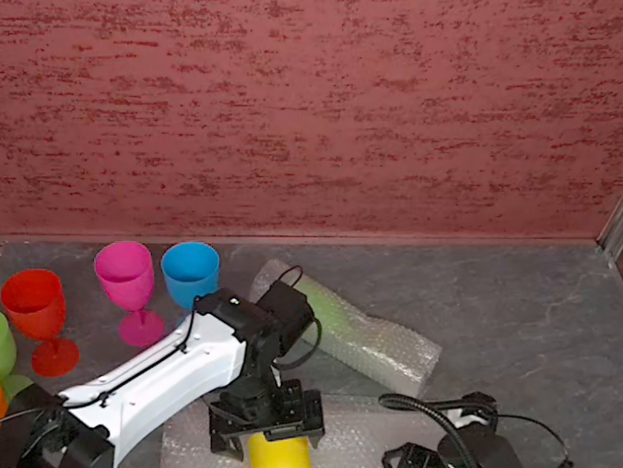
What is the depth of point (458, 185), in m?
1.159
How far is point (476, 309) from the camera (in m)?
1.143
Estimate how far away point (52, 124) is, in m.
1.068
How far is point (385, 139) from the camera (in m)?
1.077
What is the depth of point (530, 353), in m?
1.088
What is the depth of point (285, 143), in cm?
108.8
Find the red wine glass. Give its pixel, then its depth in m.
(34, 304), 0.915 m
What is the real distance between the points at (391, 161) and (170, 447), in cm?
58.6
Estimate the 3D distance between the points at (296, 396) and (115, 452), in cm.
34.0
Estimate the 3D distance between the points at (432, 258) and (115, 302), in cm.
58.1
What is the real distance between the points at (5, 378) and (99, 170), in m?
0.388
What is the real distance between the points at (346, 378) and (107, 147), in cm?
54.0
